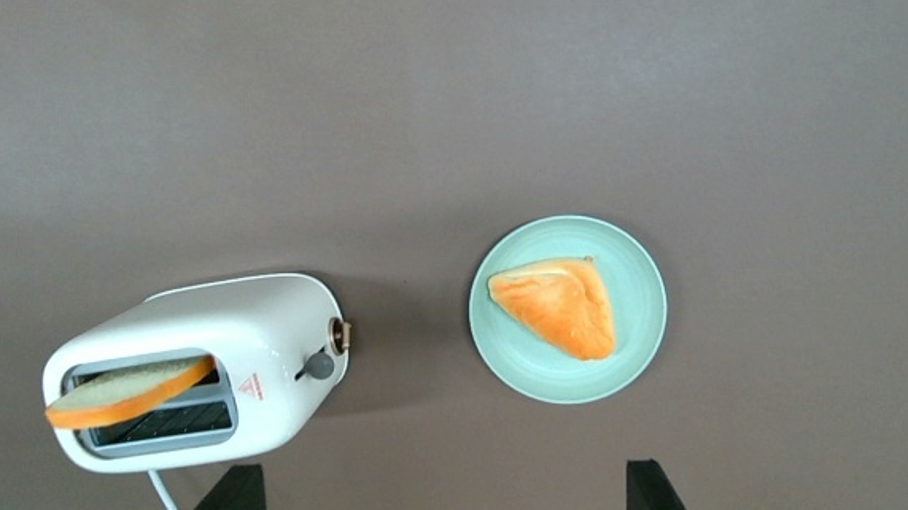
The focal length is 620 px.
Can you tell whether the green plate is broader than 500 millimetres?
No.
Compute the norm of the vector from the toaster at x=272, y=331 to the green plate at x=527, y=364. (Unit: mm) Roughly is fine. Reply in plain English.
I get 266 millimetres.
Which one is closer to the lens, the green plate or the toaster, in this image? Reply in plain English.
The closer one is the toaster.
